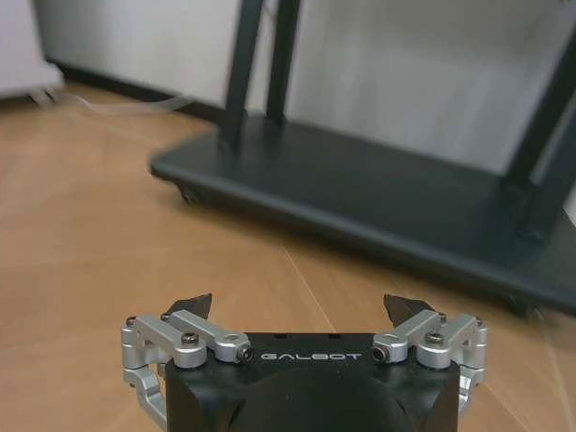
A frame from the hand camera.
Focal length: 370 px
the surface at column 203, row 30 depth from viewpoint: 0.96 m
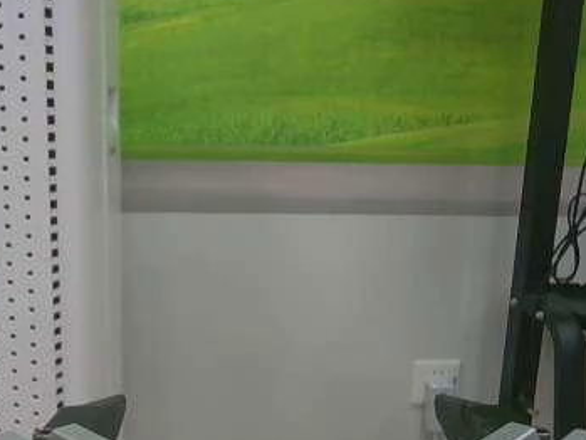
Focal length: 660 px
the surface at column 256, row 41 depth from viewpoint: 1.04 m
